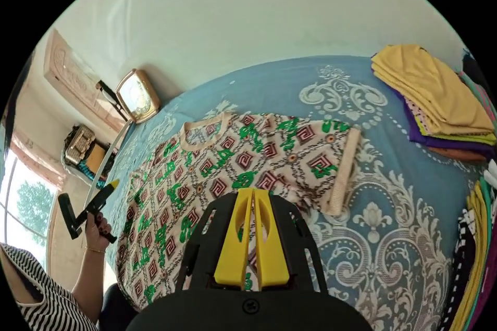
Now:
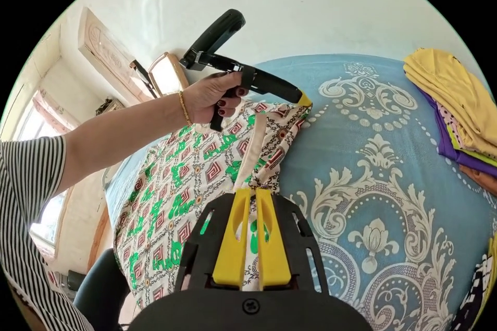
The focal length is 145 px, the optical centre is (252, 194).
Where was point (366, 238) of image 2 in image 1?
[366, 218]
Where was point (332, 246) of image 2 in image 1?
[344, 230]
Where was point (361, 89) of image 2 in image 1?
[337, 92]
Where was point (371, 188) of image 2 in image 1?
[362, 180]
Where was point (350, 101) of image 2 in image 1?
[330, 106]
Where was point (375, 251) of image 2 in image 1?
[375, 225]
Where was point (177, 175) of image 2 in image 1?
[176, 197]
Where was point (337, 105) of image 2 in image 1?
[320, 112]
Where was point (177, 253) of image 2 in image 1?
hidden
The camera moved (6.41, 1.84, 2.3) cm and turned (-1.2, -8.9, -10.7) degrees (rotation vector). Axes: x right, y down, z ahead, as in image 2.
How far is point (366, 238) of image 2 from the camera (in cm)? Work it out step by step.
Match in image 1: (366, 218)
Lens distortion: too large to triangulate
Depth ~ 13.9 cm
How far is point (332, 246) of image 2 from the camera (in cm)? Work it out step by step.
Match in image 1: (344, 230)
Lens distortion: too large to triangulate
Depth ~ 15.4 cm
